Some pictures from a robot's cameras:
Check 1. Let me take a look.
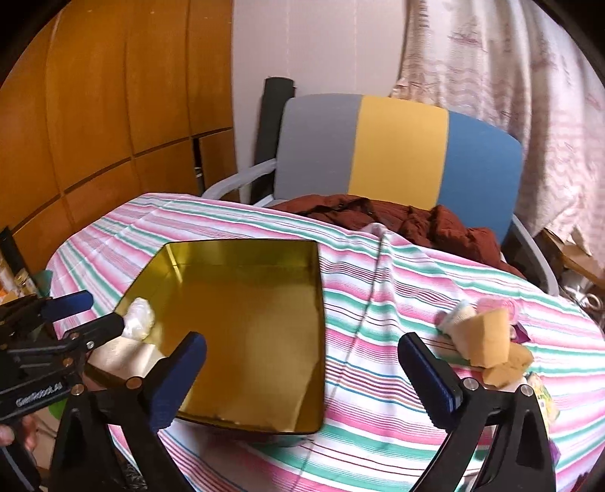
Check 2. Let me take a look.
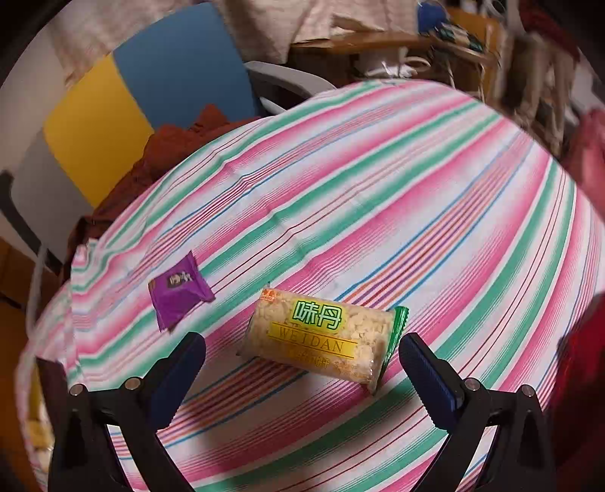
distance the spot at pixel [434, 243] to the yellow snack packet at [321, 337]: 0.12 m.
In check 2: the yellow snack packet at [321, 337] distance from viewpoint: 0.14 m.
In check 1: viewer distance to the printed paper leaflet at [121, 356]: 0.18 m.
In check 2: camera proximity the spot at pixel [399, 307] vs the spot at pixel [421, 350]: The spot at pixel [421, 350].
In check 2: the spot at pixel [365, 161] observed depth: 0.22 m.
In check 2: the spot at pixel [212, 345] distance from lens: 0.17 m.
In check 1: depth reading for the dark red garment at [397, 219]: 0.77 m.
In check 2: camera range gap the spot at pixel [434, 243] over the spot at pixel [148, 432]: 0.13 m.
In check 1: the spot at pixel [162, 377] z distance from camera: 0.07 m.
